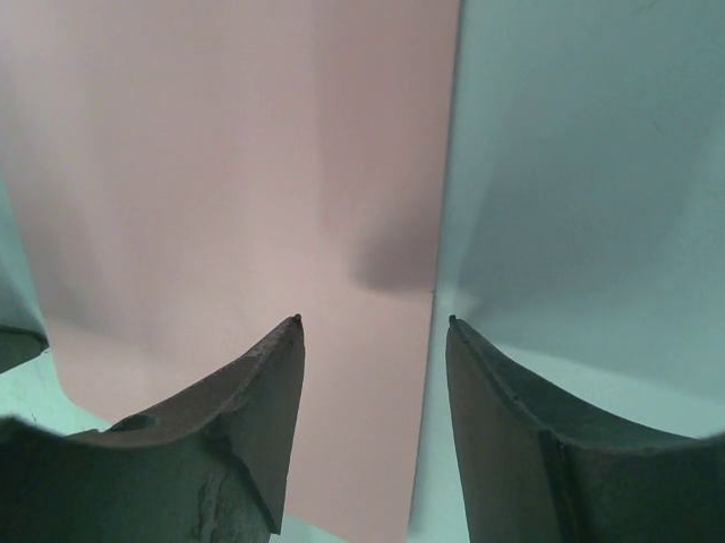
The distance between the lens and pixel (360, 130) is 14.0 cm.
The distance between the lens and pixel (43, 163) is 21.7 cm.
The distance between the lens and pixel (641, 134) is 10.9 cm.
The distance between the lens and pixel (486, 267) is 14.0 cm.
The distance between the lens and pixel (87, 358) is 27.0 cm.
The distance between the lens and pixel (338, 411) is 19.3 cm.
